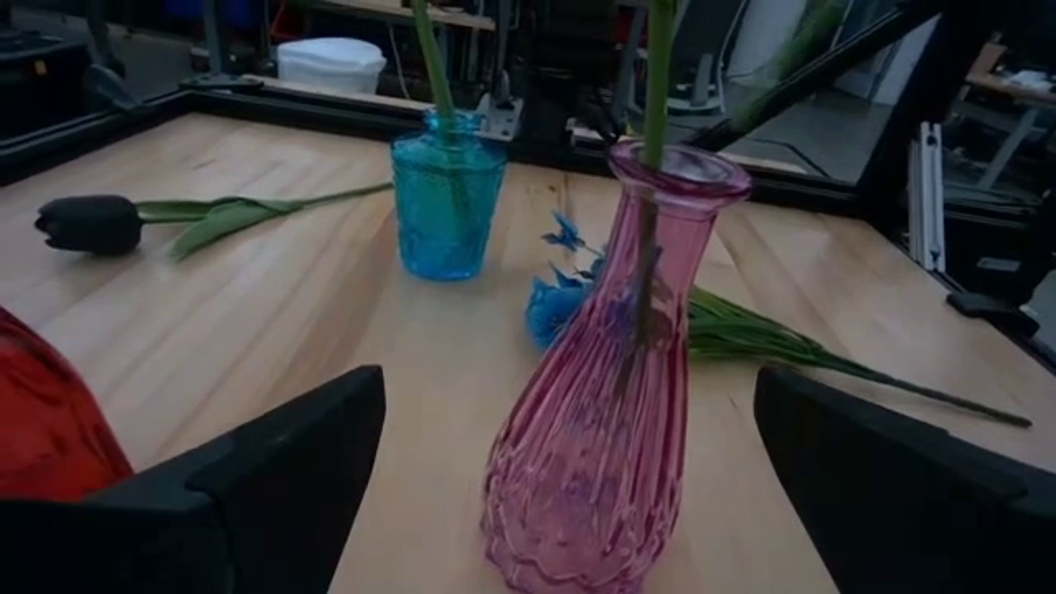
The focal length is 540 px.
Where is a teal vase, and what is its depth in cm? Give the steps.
Pixel: (447, 197)
Edges: (448, 103), (448, 279)
Span in pixels = 279 - 103 = 176 px
Real span ≈ 10.6 cm
Depth = focal length · real span / span in pixels = 540 · 10.6 / 176 = 32.5 cm
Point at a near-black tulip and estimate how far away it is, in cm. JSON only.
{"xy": [93, 223], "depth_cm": 29.4}
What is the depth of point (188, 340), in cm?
26.1
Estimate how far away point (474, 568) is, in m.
0.187
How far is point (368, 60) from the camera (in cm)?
205.0
